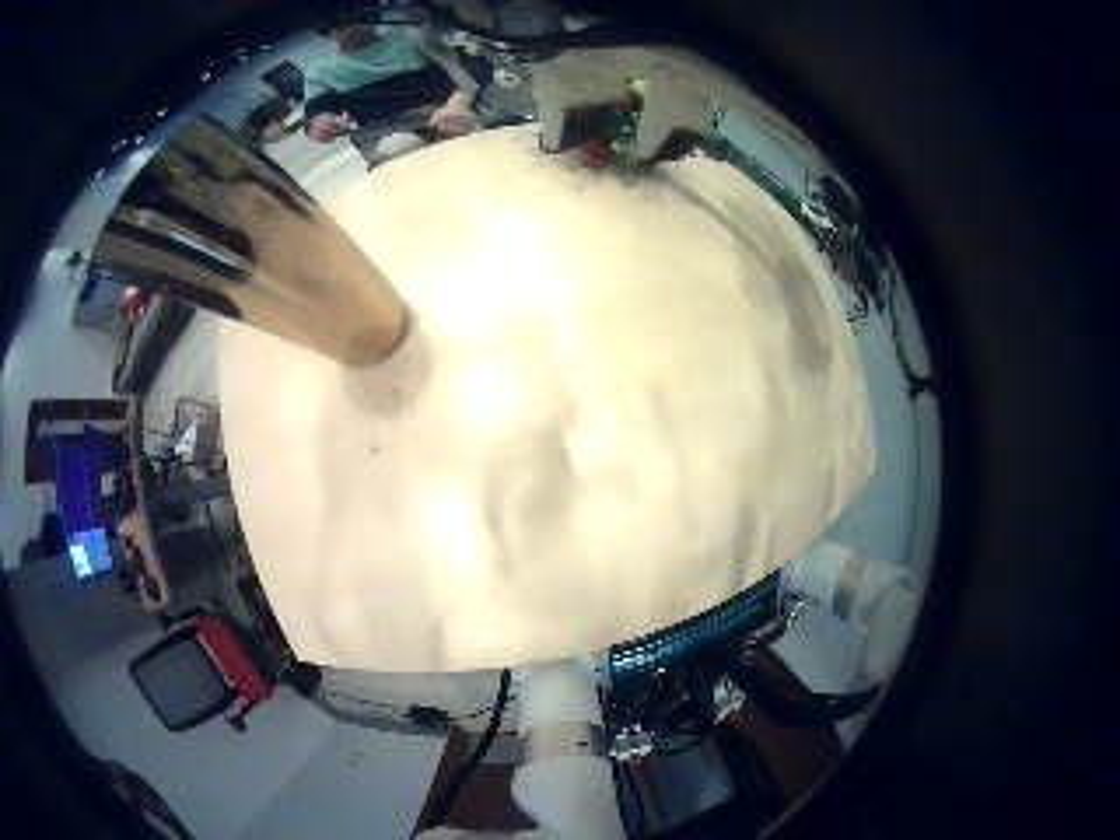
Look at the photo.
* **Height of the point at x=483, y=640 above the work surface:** 0.000 m.
